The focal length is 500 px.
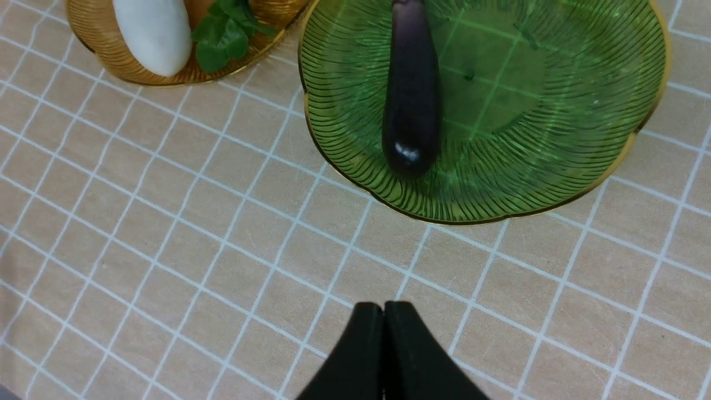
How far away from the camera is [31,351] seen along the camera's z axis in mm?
422

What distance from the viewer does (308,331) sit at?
0.372 m

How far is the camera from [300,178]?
0.402m

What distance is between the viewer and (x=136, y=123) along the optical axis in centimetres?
45.1

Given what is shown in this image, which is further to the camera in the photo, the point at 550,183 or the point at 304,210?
the point at 304,210

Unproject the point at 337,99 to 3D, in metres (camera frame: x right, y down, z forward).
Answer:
(-0.023, -0.086, 0.396)

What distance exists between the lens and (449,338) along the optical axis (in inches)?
13.71

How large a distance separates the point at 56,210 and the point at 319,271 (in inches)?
9.97

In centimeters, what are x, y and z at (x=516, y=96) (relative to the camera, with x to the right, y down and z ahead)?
(11.2, -8.4, 37.6)

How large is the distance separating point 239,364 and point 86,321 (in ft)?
0.466

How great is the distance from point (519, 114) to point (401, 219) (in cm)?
11.6

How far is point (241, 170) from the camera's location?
415mm

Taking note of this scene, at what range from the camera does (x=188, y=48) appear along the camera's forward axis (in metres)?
0.429

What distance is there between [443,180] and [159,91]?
0.269 meters

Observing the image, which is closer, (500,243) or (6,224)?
(500,243)

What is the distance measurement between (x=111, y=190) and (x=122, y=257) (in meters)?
0.062

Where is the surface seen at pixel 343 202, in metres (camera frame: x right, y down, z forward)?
(-0.018, -0.005, 0.389)

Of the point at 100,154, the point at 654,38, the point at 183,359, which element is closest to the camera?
the point at 654,38

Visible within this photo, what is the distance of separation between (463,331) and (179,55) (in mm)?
318

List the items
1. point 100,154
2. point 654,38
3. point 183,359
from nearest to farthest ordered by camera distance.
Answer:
point 654,38 → point 183,359 → point 100,154

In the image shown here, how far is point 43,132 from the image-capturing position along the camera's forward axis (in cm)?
47.3

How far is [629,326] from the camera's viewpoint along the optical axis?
0.324m
